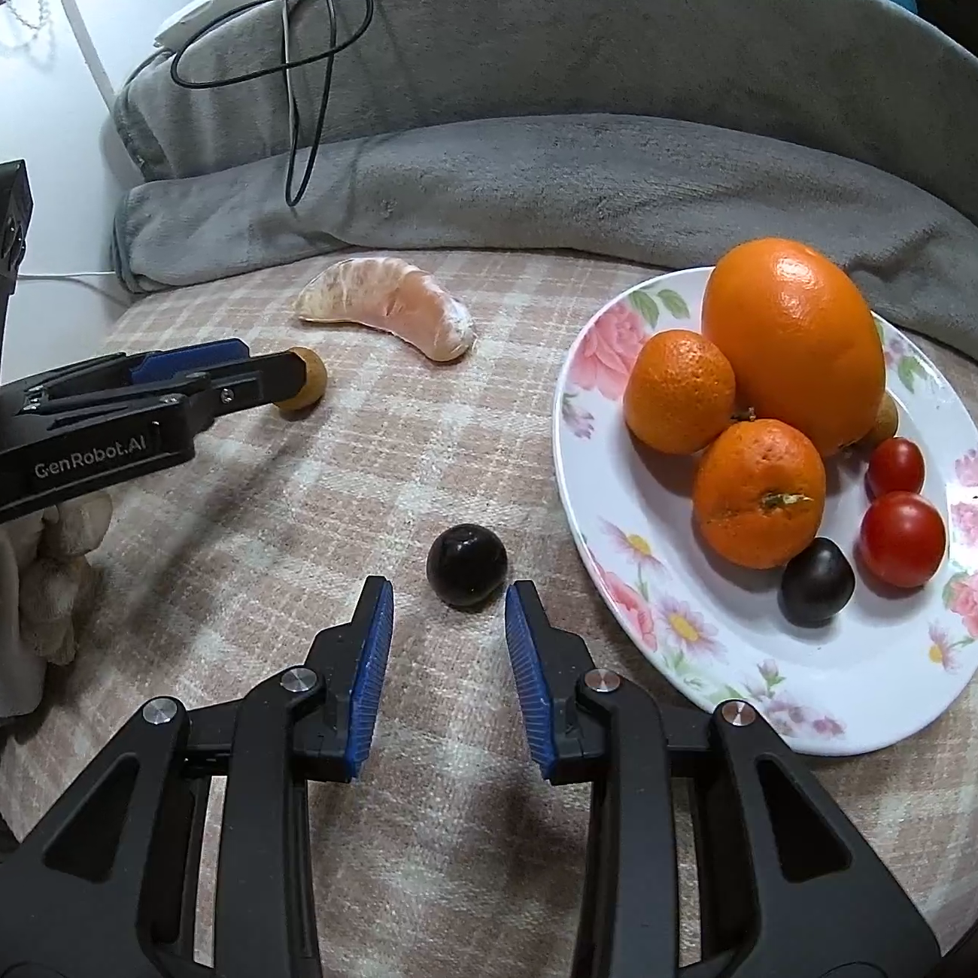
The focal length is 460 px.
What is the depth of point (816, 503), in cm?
9.1
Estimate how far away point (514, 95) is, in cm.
20.4
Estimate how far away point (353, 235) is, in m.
0.27
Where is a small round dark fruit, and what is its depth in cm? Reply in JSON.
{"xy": [468, 558], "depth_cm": 12.8}
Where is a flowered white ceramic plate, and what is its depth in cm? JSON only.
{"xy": [735, 633], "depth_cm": 9.8}
